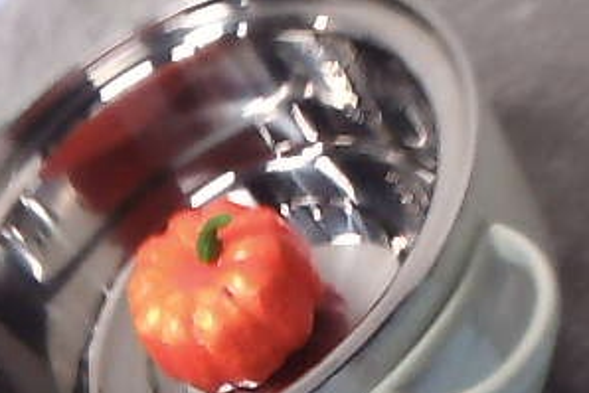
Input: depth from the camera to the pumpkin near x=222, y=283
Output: about 339 millimetres
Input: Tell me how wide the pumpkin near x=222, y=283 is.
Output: about 74 millimetres
